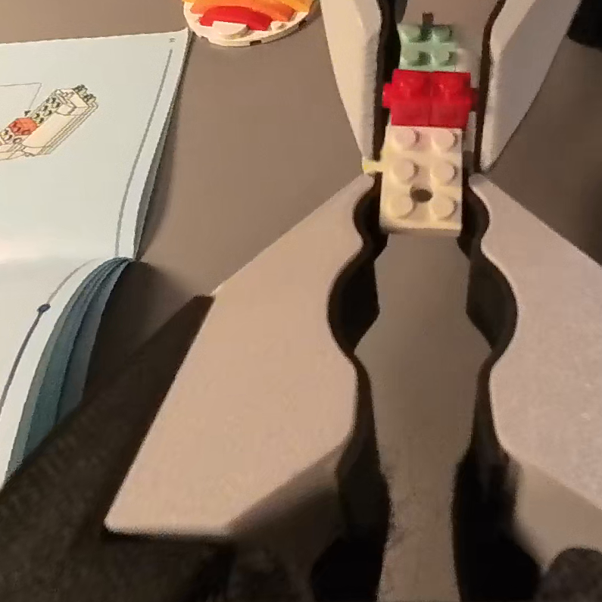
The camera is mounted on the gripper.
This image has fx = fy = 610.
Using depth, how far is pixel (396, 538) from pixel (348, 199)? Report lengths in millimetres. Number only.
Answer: 97
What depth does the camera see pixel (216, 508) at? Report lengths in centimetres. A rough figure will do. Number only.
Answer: 7
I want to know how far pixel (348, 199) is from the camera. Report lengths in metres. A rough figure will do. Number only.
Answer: 0.12
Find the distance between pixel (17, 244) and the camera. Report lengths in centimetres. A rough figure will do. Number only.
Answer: 24
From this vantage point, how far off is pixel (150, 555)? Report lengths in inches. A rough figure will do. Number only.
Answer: 3
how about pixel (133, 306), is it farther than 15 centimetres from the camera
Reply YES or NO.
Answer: YES
